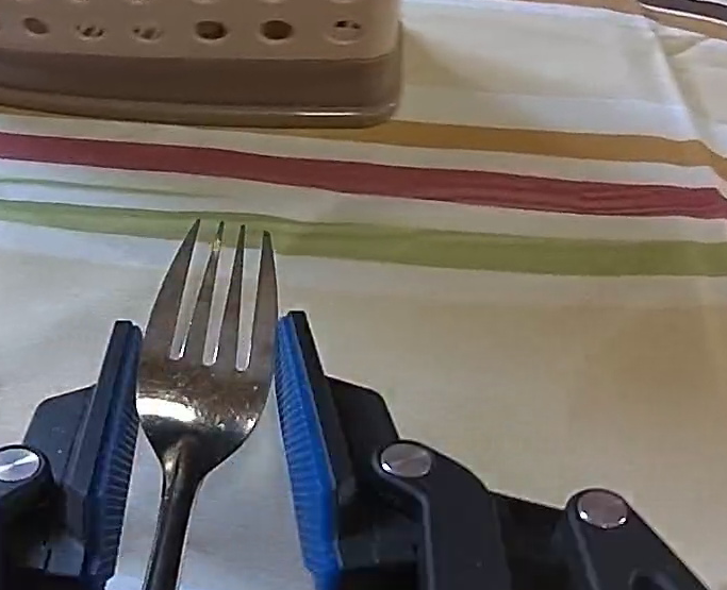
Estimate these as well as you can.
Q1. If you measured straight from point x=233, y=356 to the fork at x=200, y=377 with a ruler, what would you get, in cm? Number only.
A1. 0.8

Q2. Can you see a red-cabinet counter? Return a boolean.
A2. false

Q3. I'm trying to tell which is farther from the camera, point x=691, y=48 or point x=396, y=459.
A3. point x=691, y=48

